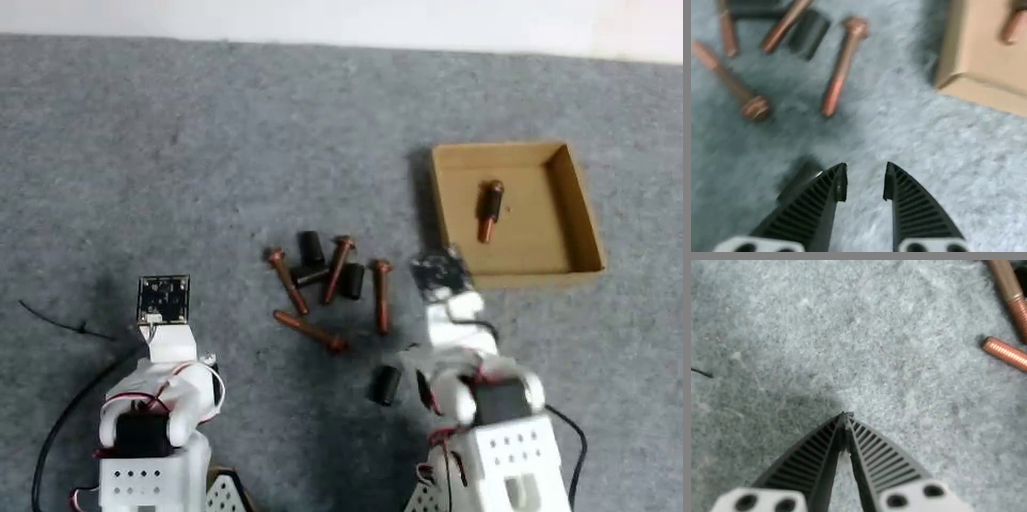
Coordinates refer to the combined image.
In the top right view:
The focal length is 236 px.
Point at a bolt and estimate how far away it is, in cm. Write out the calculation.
Position in the image: (842, 65)
Opposite edges: (832, 114), (858, 17)
Apparent size = sqrt((858 - 832)**2 + (114 - 17)**2) = 100 px
Physical size ~ 7.1 cm
Distance = focal length * physical size / apparent size = 236 * 7.1 / 100 = 16.8 cm
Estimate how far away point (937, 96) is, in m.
0.178
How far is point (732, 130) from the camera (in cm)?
16.7
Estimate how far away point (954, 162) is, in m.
0.175
